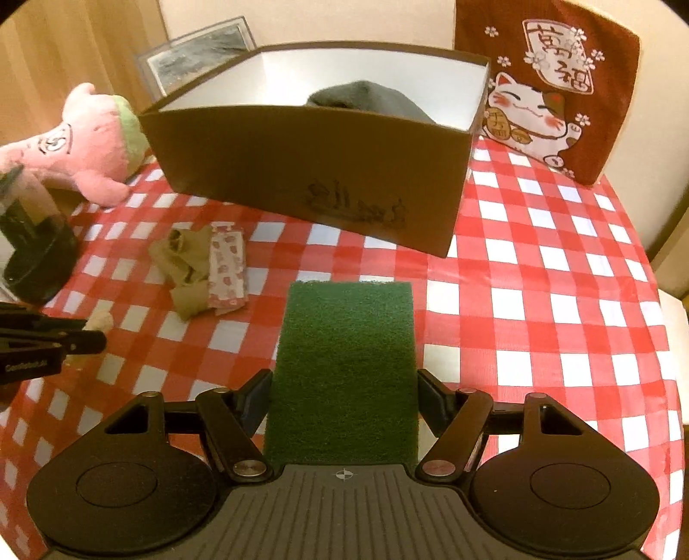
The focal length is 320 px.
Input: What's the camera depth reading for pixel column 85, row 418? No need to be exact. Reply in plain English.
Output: Roughly 20 cm from the viewpoint.
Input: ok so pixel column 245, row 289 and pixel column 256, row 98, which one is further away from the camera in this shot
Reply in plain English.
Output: That would be pixel column 256, row 98.
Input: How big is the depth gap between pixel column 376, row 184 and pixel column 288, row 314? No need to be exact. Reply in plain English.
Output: by 8 cm
